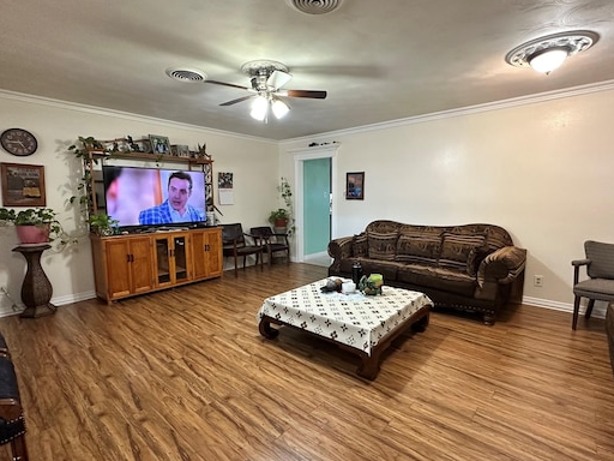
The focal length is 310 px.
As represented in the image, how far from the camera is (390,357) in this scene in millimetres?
2502

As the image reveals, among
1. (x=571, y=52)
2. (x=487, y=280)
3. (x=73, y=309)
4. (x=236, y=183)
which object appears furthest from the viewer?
(x=236, y=183)

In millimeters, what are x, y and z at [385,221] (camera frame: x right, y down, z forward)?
(1213, -135, 4692)

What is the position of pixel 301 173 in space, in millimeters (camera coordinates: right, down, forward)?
(-95, -1120, 6088)

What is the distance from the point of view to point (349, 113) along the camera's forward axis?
4157mm

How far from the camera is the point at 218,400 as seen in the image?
79.4 inches

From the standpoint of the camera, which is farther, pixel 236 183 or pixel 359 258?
pixel 236 183

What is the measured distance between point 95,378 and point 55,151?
2.89 metres

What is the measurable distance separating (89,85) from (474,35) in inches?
138

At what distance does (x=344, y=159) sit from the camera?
5268mm

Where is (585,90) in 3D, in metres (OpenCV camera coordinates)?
(2.91, -1.45, 3.16)

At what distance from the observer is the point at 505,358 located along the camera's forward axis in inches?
96.5

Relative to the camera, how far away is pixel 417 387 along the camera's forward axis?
211 cm

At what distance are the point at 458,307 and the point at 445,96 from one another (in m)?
2.35

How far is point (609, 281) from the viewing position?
9.48 ft

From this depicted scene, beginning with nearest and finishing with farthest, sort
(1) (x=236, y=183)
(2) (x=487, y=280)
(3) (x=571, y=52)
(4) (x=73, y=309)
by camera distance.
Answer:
(3) (x=571, y=52) → (2) (x=487, y=280) → (4) (x=73, y=309) → (1) (x=236, y=183)

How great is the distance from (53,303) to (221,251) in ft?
7.01

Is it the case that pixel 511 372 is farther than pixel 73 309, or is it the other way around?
pixel 73 309

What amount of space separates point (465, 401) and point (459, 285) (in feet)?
4.77

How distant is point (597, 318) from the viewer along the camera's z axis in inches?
126

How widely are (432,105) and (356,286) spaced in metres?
2.48

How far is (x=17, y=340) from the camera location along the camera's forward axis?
2875 millimetres

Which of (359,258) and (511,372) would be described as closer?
(511,372)
